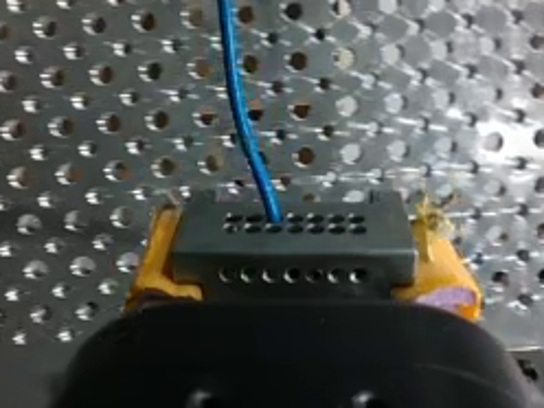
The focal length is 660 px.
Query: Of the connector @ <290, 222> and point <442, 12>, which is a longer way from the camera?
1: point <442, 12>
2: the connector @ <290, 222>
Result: 1
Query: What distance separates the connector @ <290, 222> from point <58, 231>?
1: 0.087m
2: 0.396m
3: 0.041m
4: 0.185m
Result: 4
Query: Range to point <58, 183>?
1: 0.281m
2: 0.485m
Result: 1
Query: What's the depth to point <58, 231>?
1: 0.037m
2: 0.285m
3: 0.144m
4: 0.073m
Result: 2
